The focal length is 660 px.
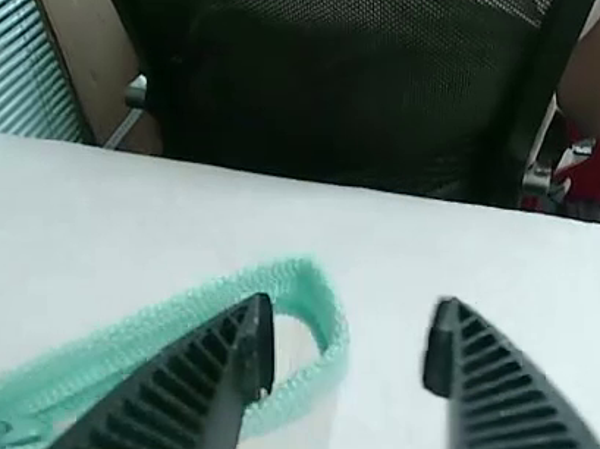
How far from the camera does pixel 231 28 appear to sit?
59.4 cm

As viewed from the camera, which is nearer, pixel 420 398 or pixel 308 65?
pixel 420 398

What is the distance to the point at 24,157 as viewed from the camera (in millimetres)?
535

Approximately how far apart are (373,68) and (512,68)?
123 millimetres

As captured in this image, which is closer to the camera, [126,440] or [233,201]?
[126,440]

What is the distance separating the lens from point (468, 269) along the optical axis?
1.436ft

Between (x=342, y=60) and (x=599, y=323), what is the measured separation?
314 mm

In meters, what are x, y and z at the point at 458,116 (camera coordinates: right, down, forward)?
(0.153, -0.104, 0.634)

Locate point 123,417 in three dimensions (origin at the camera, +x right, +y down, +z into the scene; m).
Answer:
(-0.027, 0.030, 0.102)

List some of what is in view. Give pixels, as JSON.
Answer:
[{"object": "black mesh chair", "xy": [355, 44]}]

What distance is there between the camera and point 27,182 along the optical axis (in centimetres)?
51.3

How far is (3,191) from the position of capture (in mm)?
507

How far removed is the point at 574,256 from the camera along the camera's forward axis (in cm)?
44.4

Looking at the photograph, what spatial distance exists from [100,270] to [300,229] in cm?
13.7

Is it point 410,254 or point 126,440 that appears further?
point 410,254

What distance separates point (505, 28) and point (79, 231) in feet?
1.210

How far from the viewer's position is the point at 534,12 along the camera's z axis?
52.5cm

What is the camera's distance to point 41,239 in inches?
18.45
